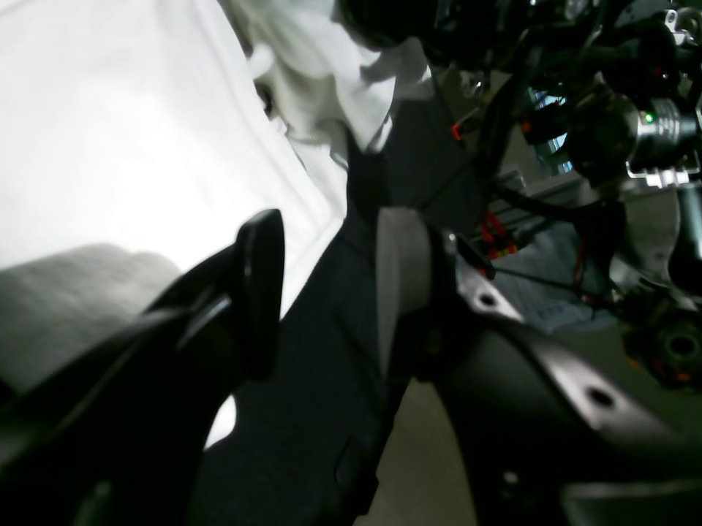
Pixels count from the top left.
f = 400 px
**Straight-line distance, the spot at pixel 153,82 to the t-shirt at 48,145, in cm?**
6.7 centimetres

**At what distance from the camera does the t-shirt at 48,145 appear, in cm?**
15.6 centimetres

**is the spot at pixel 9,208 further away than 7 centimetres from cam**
yes

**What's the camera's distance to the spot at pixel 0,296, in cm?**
13.1 centimetres

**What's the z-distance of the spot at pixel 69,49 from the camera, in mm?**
171 millimetres

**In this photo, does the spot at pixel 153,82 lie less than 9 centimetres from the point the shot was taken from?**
no

